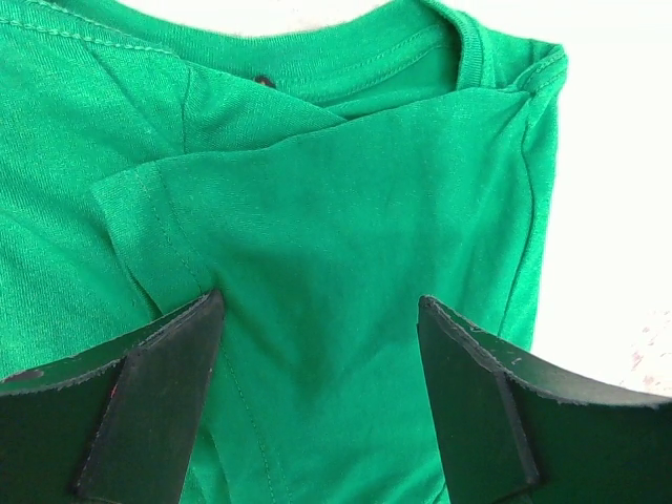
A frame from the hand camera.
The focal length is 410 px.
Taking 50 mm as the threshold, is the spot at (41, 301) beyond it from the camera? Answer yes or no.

Yes

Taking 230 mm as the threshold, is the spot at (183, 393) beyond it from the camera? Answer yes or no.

No

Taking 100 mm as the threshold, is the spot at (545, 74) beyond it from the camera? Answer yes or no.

Yes

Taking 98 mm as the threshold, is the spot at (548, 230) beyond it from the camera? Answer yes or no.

Yes

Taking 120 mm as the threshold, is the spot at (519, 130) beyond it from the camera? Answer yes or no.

Yes

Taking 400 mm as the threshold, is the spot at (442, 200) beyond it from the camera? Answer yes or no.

No

